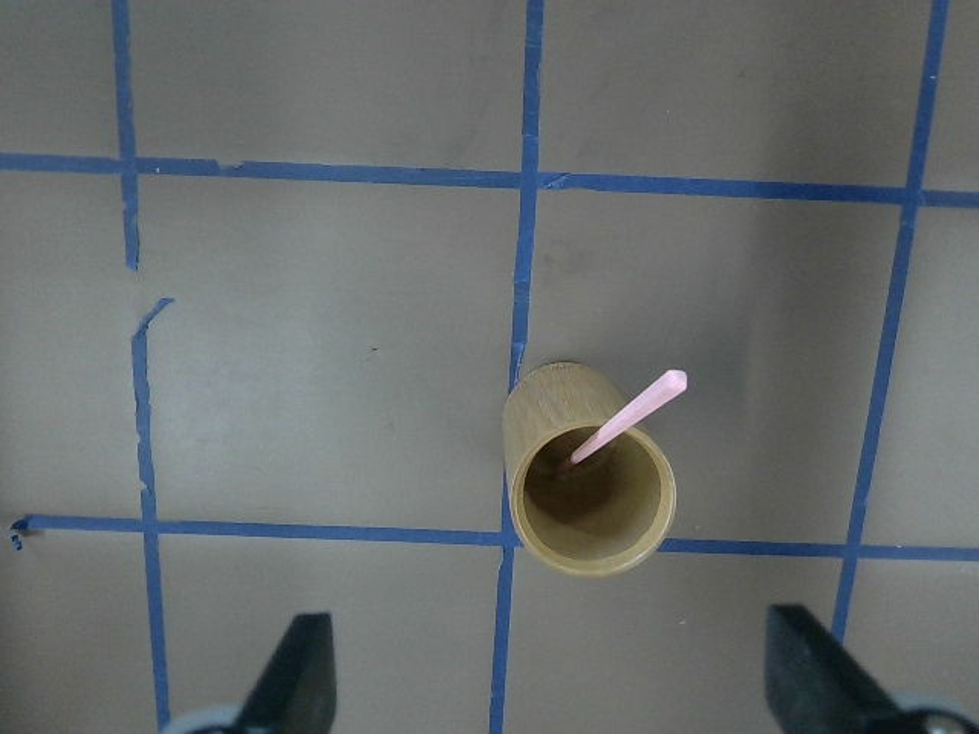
<question>How far does the cup at pixel column 592, row 516 sit to either side of the jaws, in centimeters? Use a full sentence.</question>
<answer>Laterally, the cup at pixel column 592, row 516 lies away from the gripper tips by 4.3 cm to the right.</answer>
<question>How far should the end effector advance along its axis to be level with the cup at pixel column 592, row 516, in centimeters? Use a full sentence.</question>
<answer>The axial distance from the jaws to the cup at pixel column 592, row 516 is 23.7 cm.</answer>
